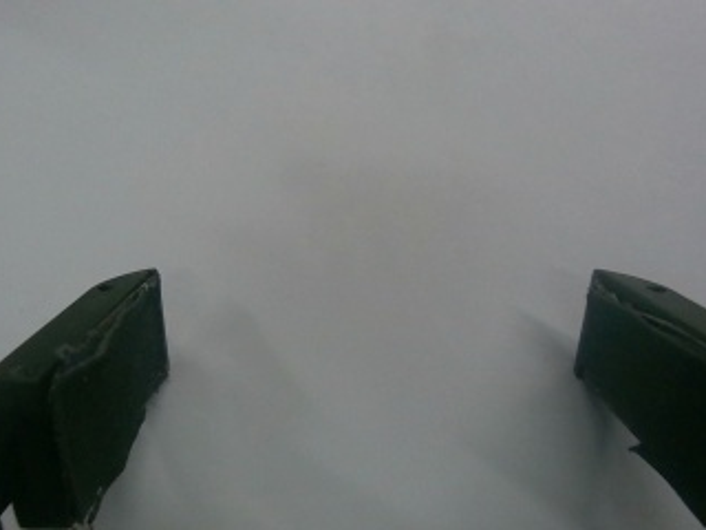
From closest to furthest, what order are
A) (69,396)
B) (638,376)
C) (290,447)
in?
(69,396) → (638,376) → (290,447)

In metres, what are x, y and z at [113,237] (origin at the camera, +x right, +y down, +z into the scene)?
(-0.065, -0.008, 0.127)

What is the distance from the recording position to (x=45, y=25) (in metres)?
0.172

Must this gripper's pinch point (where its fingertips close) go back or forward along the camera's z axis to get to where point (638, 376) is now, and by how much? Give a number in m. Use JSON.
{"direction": "back", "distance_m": 0.034}

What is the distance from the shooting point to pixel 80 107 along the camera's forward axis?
0.150 meters

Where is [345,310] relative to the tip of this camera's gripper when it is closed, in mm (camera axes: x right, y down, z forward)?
(-5, 5, 9)

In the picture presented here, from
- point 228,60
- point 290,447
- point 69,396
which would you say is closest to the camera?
point 69,396

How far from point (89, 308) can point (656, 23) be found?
0.701 ft

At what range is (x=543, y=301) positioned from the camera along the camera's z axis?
12.5 cm

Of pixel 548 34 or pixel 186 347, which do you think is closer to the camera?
pixel 186 347

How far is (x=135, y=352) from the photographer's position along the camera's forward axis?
7.7cm

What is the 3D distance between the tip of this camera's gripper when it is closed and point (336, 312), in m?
0.013

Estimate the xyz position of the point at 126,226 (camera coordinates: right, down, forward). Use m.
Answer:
(-0.062, -0.011, 0.129)

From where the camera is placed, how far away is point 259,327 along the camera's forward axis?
118mm

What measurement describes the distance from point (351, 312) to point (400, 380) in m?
0.021

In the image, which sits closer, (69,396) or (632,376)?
(69,396)

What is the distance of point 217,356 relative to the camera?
114mm

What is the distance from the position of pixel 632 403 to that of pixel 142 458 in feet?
0.311

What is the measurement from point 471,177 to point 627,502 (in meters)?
0.088

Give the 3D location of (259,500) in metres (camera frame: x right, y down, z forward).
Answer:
(-0.020, 0.049, 0.099)

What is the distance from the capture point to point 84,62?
0.161 m

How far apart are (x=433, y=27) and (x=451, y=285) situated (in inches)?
4.15

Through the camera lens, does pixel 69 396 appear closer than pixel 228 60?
Yes

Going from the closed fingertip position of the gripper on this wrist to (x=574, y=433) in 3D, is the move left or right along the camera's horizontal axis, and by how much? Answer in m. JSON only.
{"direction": "right", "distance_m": 0.047}

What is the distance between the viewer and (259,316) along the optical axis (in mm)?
119

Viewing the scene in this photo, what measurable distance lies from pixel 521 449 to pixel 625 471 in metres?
0.023

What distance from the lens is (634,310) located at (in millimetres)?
80
